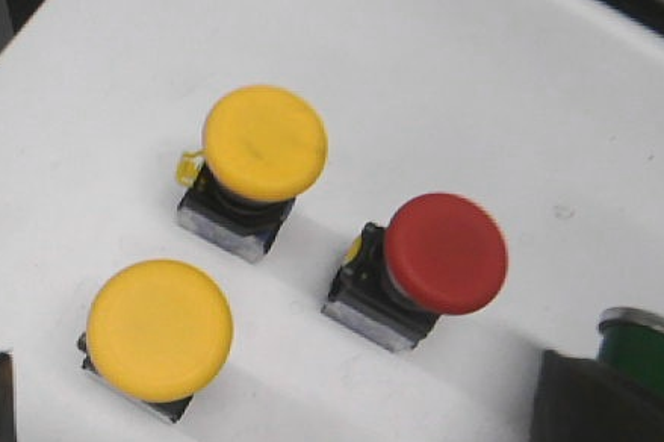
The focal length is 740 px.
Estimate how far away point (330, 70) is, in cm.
31.9
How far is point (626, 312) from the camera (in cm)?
23.7
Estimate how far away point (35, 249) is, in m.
0.269
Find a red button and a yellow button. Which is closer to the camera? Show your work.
Red button: pixel (446, 252), depth ≈ 22.0 cm
Yellow button: pixel (161, 320), depth ≈ 19.6 cm
Compare the depths: 19.6 < 22.0
Answer: yellow button
